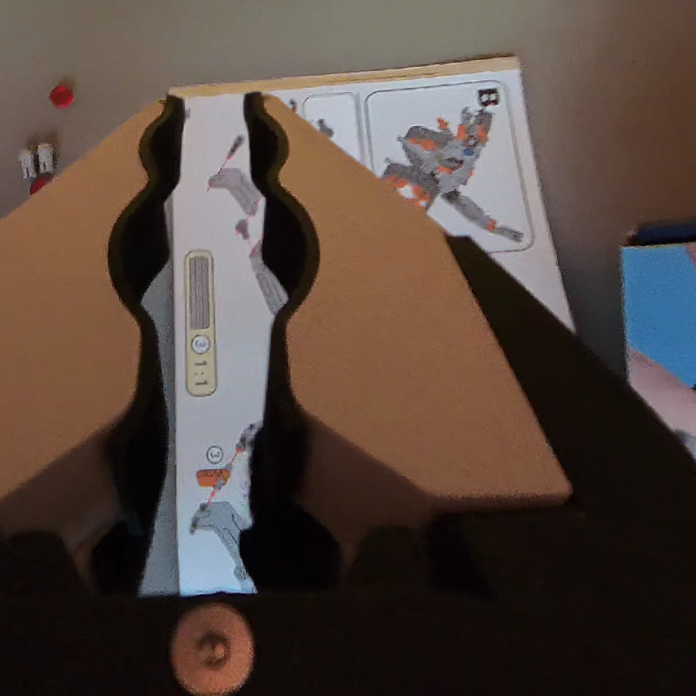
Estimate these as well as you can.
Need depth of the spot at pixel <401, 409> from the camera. ~7.8 centimeters
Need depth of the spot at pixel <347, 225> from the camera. ~9.8 centimeters
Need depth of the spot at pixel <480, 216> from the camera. ~24.0 centimeters
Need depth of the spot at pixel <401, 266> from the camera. ~9.4 centimeters
